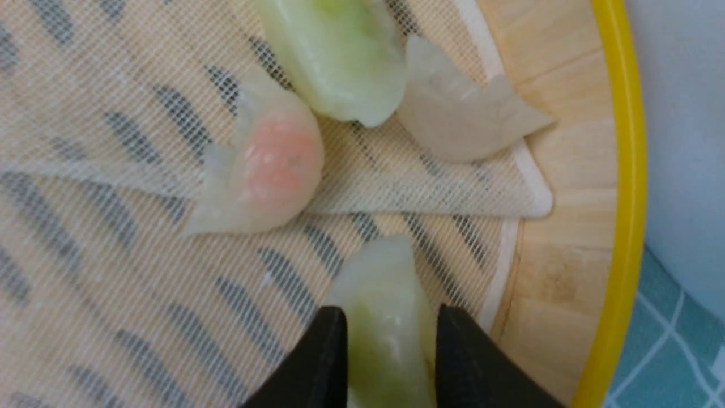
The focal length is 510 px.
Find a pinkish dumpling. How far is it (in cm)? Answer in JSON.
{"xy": [271, 164], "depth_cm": 13.2}
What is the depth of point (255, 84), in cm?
13.7
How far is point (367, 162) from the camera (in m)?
0.147
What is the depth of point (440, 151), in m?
0.151
